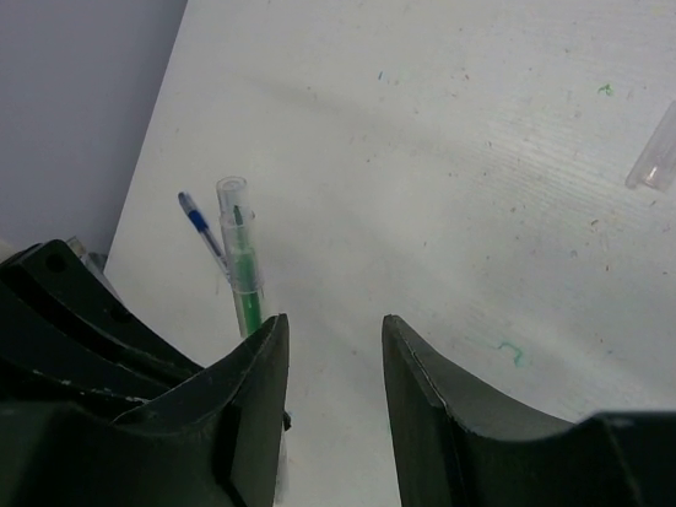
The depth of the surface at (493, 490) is 52 millimetres.
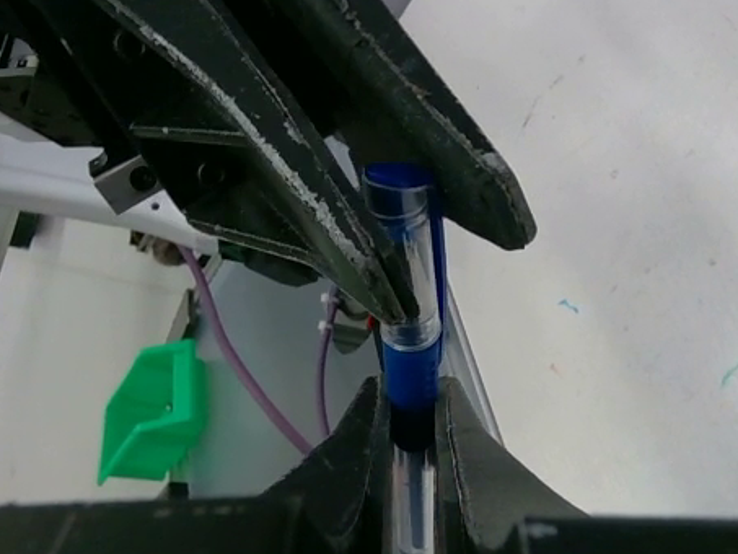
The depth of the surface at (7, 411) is 2875 millimetres.
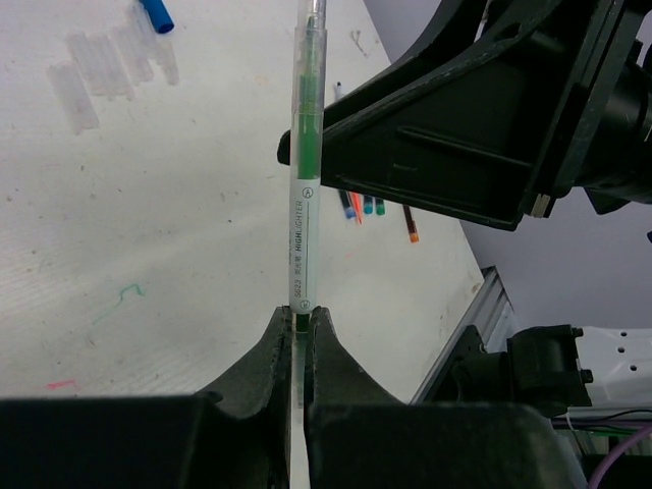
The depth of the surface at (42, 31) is 248 millimetres.
